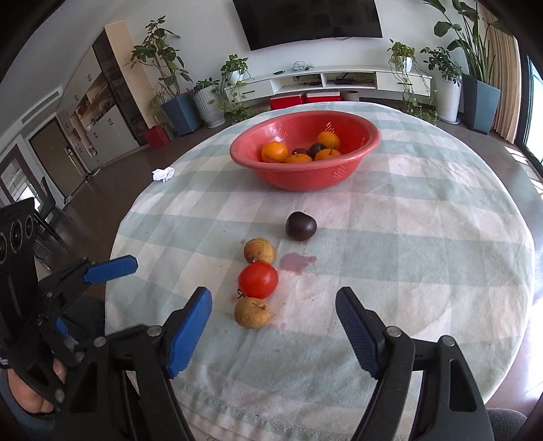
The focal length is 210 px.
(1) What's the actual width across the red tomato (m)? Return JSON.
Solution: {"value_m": 0.03}
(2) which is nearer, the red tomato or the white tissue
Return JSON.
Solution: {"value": "red tomato"}
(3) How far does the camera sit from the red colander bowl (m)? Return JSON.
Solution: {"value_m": 0.32}
